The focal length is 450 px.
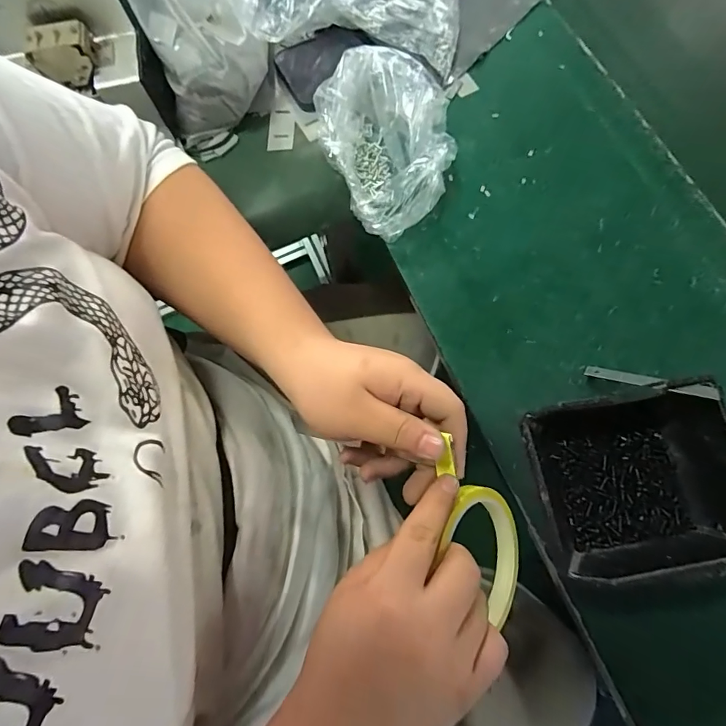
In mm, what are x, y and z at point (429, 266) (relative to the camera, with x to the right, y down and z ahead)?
(60, -89, 408)

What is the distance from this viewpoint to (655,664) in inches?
12.56

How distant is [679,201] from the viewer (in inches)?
16.30

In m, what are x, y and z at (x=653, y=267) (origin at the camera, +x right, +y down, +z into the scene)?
(0.258, -0.085, 0.396)

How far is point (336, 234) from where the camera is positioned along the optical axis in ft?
1.833

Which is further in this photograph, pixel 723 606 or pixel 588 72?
pixel 588 72

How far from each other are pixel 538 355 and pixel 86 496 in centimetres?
33.3

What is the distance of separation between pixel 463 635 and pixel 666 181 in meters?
0.434

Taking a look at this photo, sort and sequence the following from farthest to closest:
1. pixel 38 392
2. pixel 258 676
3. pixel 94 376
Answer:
pixel 258 676 → pixel 94 376 → pixel 38 392

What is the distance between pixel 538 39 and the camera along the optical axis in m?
0.475

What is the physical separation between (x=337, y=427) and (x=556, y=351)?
0.215 metres

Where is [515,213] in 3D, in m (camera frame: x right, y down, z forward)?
(0.145, -0.142, 0.422)

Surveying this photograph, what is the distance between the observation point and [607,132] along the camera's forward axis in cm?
43.6

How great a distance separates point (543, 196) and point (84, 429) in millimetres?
418

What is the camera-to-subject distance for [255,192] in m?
0.427

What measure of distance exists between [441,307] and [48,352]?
29.1 centimetres

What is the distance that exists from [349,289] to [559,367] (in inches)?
12.95

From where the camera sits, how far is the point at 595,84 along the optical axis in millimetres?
456

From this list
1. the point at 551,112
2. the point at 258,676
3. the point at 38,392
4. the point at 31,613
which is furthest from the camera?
the point at 551,112

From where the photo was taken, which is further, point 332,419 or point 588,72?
point 588,72

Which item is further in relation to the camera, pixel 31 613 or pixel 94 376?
pixel 94 376

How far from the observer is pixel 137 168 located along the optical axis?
0.315 m

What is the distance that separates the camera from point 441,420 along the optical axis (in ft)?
0.900
